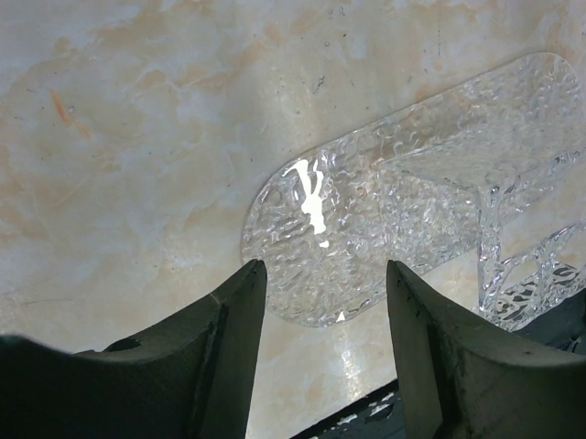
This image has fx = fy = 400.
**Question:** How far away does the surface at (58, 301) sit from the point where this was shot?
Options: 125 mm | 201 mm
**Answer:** 201 mm

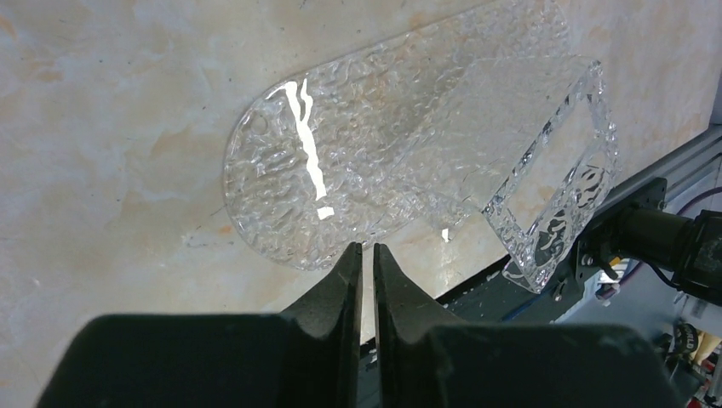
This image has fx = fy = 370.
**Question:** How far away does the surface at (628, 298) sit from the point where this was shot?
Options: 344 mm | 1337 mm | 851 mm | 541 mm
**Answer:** 541 mm

